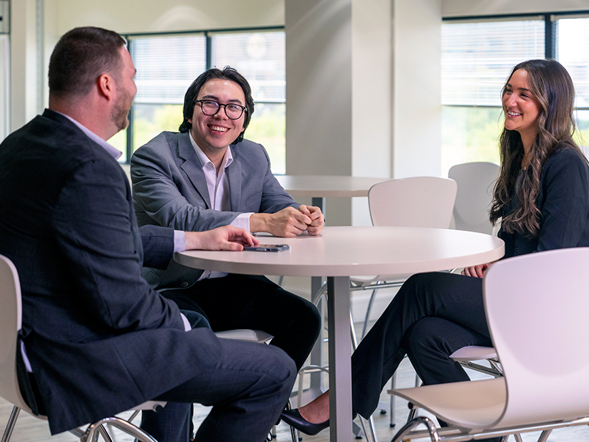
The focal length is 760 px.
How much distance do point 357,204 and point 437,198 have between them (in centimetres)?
170

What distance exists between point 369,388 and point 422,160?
3.25 metres

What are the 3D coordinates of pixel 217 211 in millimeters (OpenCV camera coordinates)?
(-245, -31, 2395)

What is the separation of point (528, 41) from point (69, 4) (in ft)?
16.6

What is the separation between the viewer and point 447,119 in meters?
5.36

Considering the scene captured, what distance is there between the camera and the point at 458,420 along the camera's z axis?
157cm

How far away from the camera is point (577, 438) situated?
2.95 meters

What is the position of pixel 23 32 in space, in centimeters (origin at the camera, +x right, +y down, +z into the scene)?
(-273, -189, 759)

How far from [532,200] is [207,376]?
125 cm

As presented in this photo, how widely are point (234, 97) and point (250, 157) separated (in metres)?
0.24

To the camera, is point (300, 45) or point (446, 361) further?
point (300, 45)

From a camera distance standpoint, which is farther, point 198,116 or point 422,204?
point 422,204

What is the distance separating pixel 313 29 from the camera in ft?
16.7

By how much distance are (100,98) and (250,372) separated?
69 centimetres

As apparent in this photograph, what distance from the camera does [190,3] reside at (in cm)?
711

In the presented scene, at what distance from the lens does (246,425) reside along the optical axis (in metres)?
1.71

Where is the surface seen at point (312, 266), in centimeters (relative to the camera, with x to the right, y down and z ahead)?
(4, 10, 170)

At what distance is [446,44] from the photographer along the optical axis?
527 cm

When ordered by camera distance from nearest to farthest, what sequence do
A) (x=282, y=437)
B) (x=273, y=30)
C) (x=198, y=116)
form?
1. (x=198, y=116)
2. (x=282, y=437)
3. (x=273, y=30)

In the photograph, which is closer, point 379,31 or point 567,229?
point 567,229

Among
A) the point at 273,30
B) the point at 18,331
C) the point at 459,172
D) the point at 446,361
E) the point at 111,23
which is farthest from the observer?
the point at 111,23

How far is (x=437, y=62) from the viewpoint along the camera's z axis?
5241 millimetres

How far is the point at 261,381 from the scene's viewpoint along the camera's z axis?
169cm
